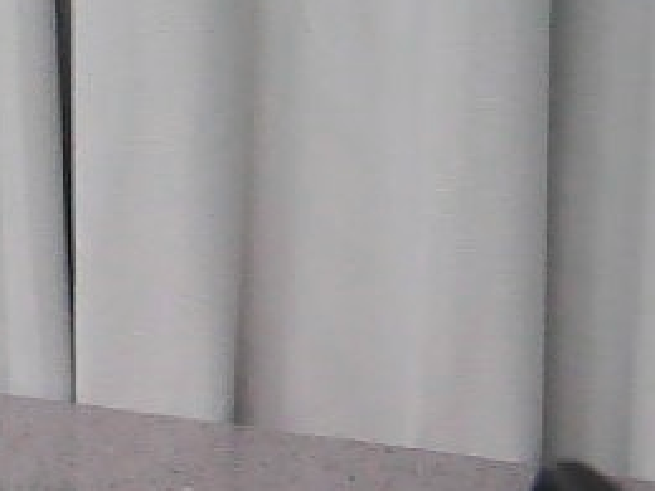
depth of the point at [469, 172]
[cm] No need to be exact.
approximately 63 centimetres
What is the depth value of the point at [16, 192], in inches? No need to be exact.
approximately 27 inches
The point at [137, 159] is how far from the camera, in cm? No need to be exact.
approximately 67 centimetres
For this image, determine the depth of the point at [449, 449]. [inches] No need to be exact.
approximately 26 inches
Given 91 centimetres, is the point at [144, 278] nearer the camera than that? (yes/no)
yes
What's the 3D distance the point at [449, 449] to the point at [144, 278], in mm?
approximately 190 millimetres
